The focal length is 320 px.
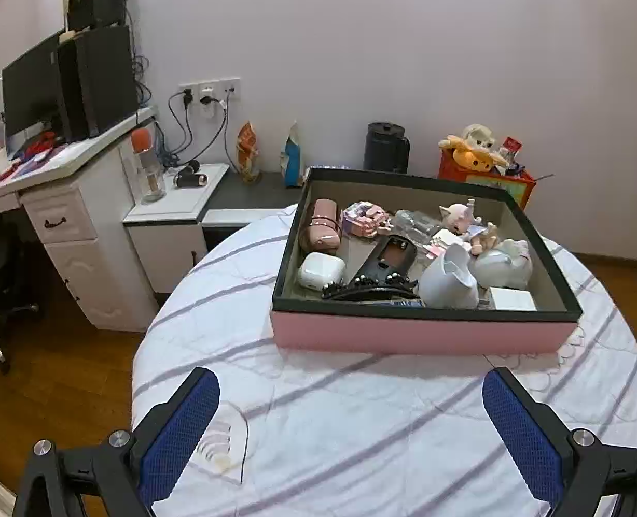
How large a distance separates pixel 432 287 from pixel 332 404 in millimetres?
136

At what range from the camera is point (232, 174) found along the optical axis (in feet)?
3.986

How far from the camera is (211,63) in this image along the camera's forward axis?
3.185ft

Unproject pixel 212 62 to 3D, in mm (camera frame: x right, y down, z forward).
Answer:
(-400, -718, 969)

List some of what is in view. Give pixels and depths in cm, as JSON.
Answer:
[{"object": "white earbud case", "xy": [322, 271], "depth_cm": 30.8}, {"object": "low cabinet", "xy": [174, 207], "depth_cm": 97.8}, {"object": "black hair clip", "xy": [371, 290], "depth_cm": 29.1}, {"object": "pink case", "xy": [323, 232], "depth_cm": 33.2}, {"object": "black kettle", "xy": [386, 146], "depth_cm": 101.4}, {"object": "round table", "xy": [356, 455], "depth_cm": 19.3}]

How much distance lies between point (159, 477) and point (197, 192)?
108.5cm

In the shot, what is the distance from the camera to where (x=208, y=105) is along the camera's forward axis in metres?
1.063

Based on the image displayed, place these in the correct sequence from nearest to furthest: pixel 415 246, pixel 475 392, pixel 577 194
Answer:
pixel 475 392, pixel 415 246, pixel 577 194

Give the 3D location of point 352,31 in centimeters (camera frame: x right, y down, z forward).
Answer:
(9.5, -78.0, 88.9)

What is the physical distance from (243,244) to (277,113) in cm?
89.2

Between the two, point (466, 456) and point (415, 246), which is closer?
point (466, 456)

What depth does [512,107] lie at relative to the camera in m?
0.990

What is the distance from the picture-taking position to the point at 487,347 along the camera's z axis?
0.247 m

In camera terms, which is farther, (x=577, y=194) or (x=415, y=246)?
(x=577, y=194)

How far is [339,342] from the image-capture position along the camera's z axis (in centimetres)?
25.5

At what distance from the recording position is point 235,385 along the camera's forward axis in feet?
0.773

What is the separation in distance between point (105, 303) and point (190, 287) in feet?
3.166

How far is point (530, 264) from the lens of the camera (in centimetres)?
29.3
